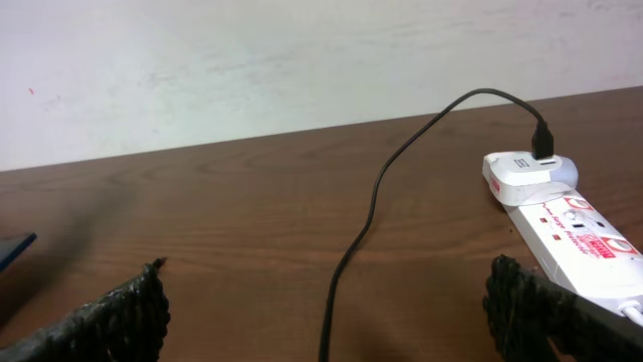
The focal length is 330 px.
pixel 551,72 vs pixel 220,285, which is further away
Pixel 551,72.

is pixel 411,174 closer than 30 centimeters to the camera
No.

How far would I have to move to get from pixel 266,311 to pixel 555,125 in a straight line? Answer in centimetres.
46.8 centimeters.

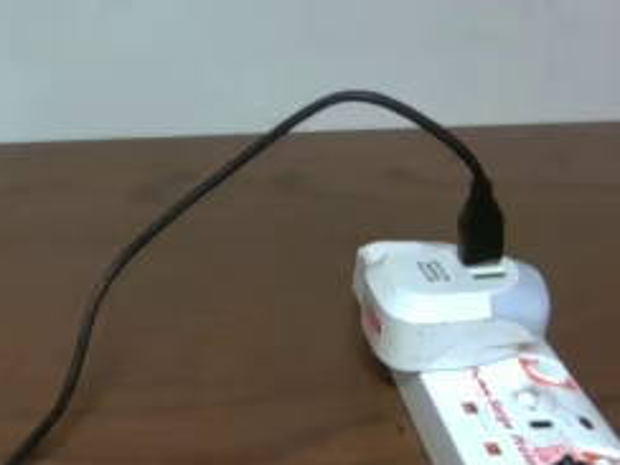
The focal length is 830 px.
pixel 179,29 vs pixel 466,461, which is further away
Pixel 179,29.

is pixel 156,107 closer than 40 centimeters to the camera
No.

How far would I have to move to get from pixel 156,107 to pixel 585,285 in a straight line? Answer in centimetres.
31.1 centimeters.

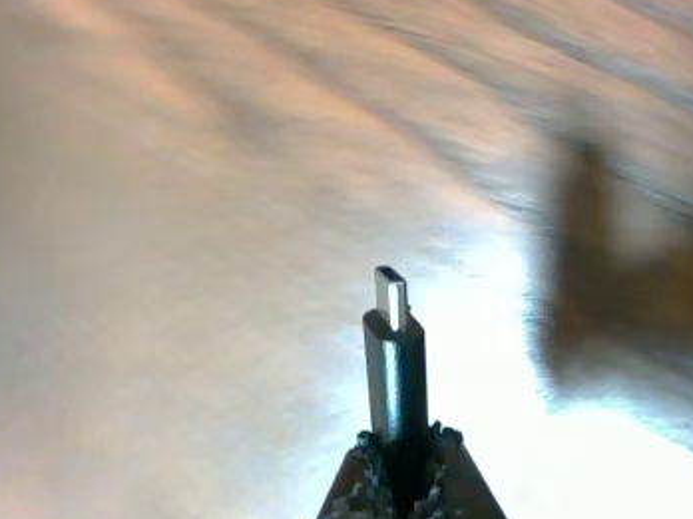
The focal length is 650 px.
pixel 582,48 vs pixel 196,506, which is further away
Pixel 196,506.

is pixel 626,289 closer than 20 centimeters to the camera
Yes.

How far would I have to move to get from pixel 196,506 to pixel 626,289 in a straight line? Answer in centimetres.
13.6 centimeters.

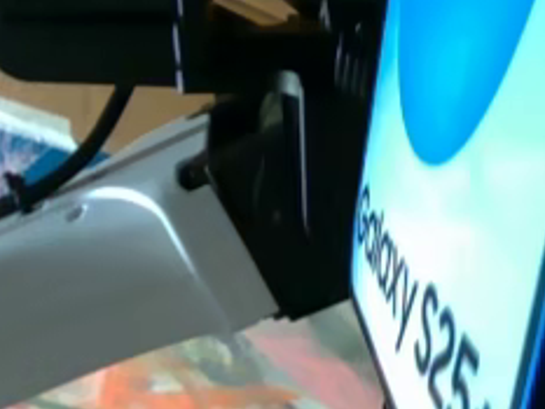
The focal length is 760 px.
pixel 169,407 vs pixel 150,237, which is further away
Pixel 169,407.

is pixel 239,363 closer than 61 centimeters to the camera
No.

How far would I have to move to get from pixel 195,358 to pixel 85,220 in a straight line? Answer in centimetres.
86.1 centimeters.

